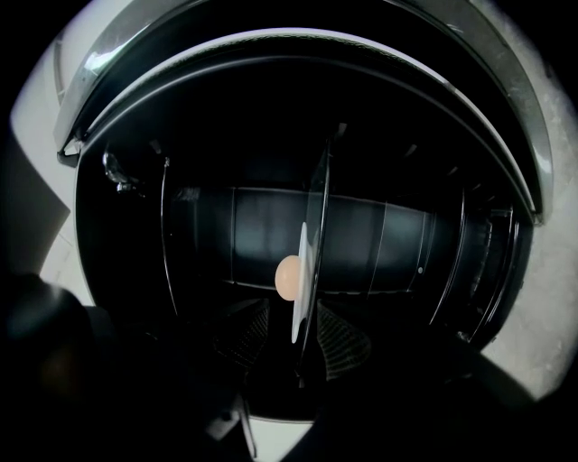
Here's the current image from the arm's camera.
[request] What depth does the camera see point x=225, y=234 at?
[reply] Maybe 14.6 inches.
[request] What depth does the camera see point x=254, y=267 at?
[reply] Maybe 14.9 inches.
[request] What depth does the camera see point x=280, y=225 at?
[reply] Maybe 14.0 inches.
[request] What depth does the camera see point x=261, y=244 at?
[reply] Maybe 14.4 inches.
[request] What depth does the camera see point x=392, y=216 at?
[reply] Maybe 13.3 inches.
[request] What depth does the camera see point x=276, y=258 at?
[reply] Maybe 14.6 inches.
